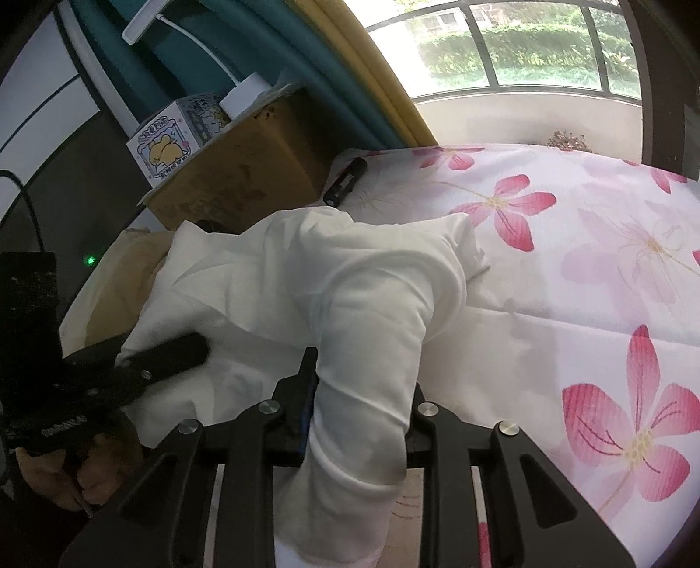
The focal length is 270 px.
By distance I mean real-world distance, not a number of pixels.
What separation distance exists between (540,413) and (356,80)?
0.337 m

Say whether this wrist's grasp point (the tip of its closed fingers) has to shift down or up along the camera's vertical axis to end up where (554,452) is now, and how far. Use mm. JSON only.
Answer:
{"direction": "down", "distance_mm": 34}

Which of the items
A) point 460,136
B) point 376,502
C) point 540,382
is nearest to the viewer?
point 376,502

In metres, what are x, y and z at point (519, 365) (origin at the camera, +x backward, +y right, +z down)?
(-0.110, 0.083, 0.036)

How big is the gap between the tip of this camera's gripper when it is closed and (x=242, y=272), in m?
0.074

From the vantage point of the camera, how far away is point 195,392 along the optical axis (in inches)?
4.74

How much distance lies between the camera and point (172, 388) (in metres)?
0.119

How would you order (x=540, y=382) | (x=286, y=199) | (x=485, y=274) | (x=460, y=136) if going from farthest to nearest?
(x=460, y=136) > (x=286, y=199) > (x=485, y=274) > (x=540, y=382)

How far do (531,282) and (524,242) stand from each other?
0.120ft

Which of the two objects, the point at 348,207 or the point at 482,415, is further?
the point at 348,207

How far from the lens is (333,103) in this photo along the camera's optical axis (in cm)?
27.5

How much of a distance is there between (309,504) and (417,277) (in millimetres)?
88

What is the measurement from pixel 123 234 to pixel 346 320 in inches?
15.28

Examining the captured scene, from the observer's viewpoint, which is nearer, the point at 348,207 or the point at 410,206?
the point at 410,206

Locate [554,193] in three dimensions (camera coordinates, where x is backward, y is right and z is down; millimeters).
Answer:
(-167, 172, -82)

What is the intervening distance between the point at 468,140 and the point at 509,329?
1698 mm

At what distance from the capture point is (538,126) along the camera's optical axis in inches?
39.93

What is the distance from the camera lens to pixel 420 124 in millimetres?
267

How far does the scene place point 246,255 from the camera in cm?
14.2

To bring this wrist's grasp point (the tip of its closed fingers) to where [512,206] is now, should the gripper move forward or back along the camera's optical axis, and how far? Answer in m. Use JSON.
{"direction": "forward", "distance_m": 0.051}

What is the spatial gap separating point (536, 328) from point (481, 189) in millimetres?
144

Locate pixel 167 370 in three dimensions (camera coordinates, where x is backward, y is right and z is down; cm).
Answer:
(-11.0, -9.1, 4.0)

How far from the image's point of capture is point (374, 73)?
0.723ft

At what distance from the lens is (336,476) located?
0.066 m

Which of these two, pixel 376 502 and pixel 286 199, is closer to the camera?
pixel 376 502

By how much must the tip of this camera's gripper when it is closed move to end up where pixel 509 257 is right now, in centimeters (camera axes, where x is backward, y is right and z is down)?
(-2.4, 10.4, -5.9)

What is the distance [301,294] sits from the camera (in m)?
0.111
